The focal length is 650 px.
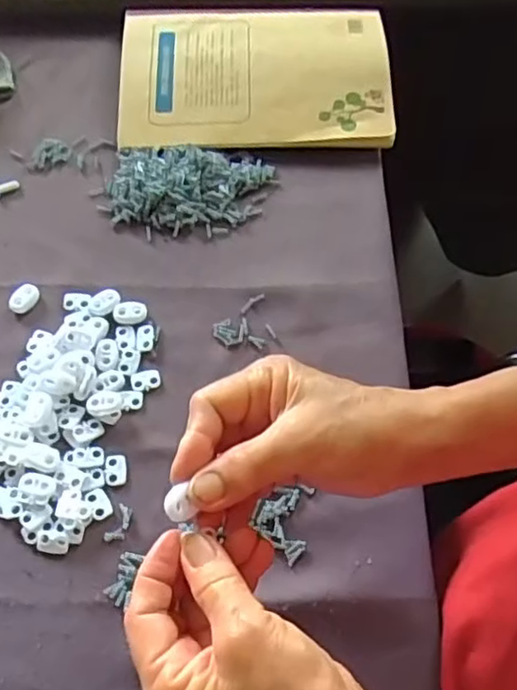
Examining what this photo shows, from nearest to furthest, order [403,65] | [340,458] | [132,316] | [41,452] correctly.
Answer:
[340,458]
[41,452]
[132,316]
[403,65]

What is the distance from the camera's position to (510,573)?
34.7 cm

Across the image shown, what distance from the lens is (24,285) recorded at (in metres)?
0.443

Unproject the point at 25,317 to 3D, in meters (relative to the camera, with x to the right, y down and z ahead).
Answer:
(-0.160, -0.017, 0.444)

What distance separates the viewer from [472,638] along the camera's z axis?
0.331 meters

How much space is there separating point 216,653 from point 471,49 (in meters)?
0.555

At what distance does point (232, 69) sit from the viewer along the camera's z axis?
21.06 inches

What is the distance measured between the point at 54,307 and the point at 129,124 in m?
0.164

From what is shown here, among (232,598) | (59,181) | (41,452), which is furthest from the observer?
(59,181)

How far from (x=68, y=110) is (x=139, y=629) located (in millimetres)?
435

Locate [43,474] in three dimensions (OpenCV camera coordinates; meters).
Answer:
(-0.130, 0.079, 0.382)

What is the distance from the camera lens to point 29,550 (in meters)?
0.366

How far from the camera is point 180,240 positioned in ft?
1.563

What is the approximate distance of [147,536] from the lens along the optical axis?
0.368 metres

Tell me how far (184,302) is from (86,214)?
4.26 inches

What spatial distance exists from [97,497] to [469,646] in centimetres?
22.1

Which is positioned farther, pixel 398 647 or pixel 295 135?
pixel 295 135

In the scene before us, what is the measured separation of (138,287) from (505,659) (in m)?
0.316

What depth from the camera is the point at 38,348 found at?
0.425 meters

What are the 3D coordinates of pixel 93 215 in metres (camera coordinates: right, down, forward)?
(-0.122, -0.093, 0.486)

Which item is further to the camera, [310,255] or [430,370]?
[430,370]

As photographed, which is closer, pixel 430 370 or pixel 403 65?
pixel 403 65

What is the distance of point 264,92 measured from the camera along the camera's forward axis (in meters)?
0.522
